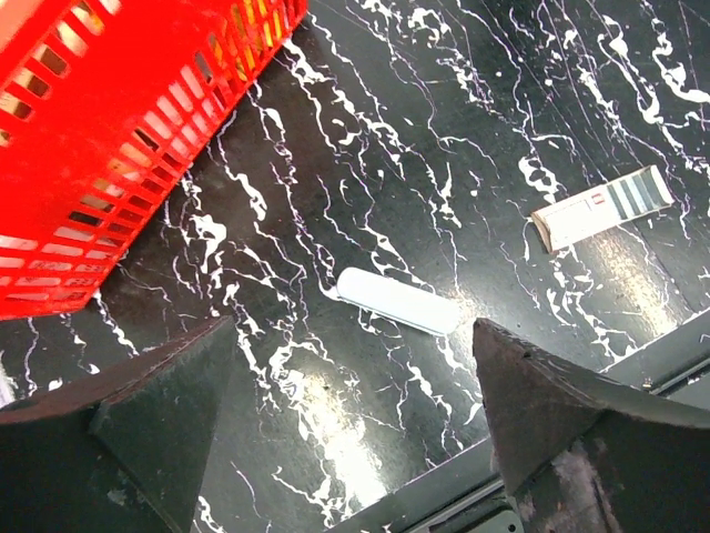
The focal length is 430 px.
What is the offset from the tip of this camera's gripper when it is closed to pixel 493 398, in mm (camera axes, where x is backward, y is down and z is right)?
(22, 18, 42)

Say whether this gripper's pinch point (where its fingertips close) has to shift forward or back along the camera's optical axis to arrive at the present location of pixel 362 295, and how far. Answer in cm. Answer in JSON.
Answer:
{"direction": "forward", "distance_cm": 21.0}

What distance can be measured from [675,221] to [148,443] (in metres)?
0.46

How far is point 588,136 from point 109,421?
45.7 centimetres

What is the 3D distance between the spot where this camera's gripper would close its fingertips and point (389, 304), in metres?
0.20

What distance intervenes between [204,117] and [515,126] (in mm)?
293

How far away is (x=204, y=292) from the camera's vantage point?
410 millimetres

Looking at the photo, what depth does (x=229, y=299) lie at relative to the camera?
0.41 meters

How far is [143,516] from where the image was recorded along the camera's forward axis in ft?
0.29

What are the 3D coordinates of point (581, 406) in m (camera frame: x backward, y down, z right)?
(-0.078, 0.025, 0.041)

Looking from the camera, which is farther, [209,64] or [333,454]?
[333,454]

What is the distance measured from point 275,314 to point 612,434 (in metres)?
0.35

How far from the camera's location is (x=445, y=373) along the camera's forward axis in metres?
0.39

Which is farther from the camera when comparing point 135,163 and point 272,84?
point 272,84

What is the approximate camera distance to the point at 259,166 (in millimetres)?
426

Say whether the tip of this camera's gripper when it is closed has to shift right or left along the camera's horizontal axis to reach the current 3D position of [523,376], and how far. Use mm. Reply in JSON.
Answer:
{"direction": "right", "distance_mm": 43}

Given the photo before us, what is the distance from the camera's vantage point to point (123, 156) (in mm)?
325

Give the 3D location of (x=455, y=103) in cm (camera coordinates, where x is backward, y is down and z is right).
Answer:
(-42.5, -16.4, 9.7)

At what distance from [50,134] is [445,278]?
0.32 metres

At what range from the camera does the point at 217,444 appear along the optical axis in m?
0.39

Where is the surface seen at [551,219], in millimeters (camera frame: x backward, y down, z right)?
(-394, -47, 179)

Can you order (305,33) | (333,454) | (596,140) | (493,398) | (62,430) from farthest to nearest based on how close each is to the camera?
(305,33)
(596,140)
(333,454)
(493,398)
(62,430)

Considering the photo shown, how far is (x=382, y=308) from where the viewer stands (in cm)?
35.5

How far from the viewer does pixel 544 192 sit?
407mm

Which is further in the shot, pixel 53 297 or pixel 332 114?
pixel 332 114

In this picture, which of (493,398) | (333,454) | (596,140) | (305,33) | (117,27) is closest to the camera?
(493,398)

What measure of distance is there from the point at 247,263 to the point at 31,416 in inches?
13.96
